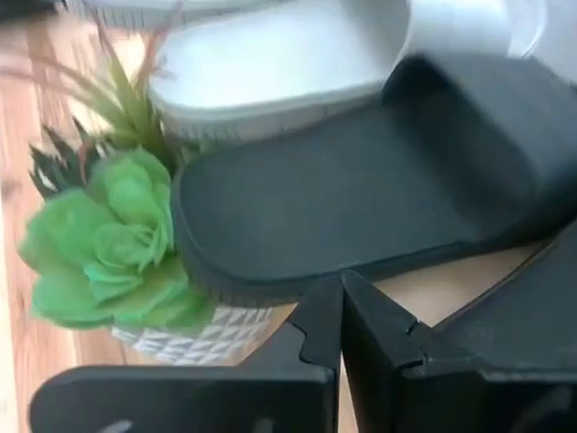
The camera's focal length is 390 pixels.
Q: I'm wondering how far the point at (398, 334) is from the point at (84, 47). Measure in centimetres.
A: 57.7cm
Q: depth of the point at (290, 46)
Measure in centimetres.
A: 23.5cm
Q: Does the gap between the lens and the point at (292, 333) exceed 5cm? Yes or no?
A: yes
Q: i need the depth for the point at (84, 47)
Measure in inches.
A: 20.1in
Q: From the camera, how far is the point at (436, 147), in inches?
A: 7.1in
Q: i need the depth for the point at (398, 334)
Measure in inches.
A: 2.7in
